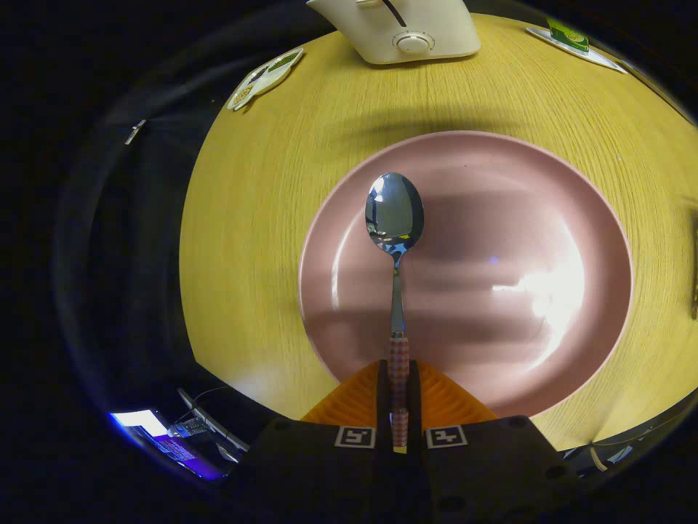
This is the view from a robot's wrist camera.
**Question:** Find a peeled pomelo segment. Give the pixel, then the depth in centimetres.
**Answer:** not found

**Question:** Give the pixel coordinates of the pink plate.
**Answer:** (x=585, y=219)

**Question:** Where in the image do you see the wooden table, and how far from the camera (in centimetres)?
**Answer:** (x=258, y=219), 23.8 centimetres

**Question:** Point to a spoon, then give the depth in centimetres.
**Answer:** (x=395, y=219), 14.6 centimetres

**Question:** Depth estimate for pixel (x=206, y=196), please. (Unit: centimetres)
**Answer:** approx. 31.6 centimetres

